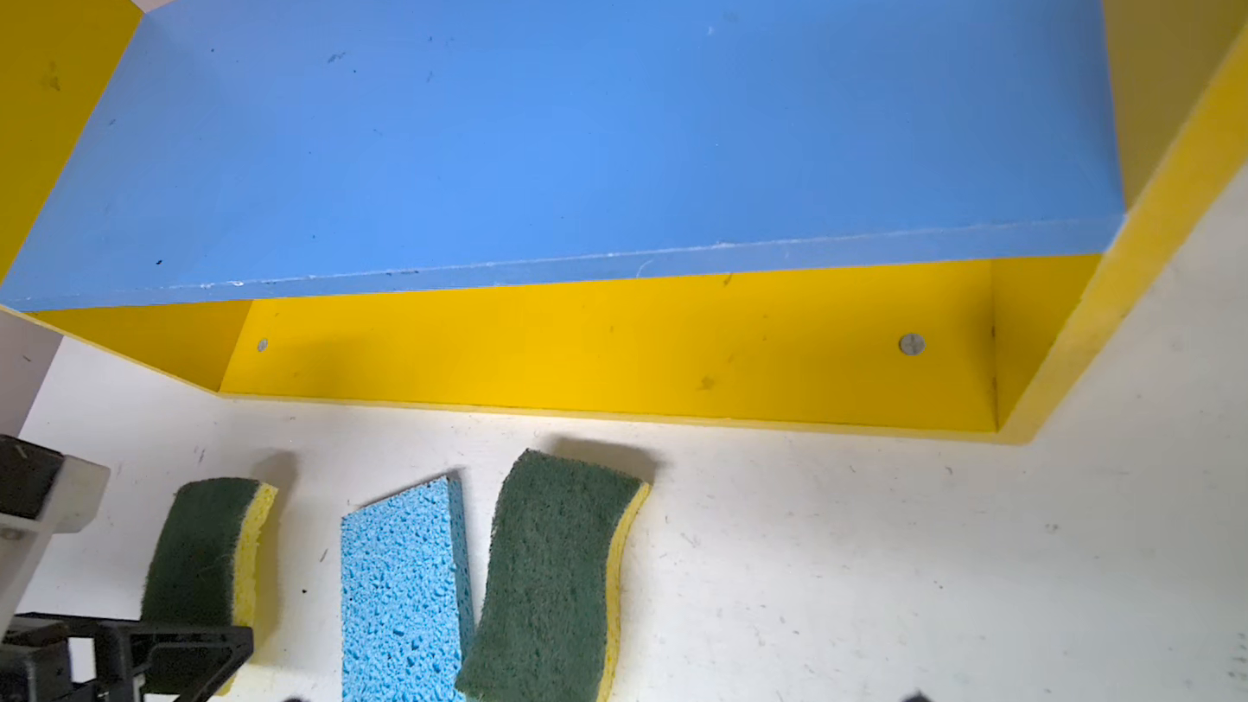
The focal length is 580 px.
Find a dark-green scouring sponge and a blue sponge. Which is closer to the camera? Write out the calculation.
Dark-green scouring sponge: pixel (548, 634), depth ≈ 26.0 cm
Blue sponge: pixel (404, 538), depth ≈ 32.0 cm
Comparison: 26.0 < 32.0
Closer to the camera: dark-green scouring sponge
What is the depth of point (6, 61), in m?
0.32
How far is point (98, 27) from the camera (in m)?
0.36
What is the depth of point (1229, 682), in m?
0.19
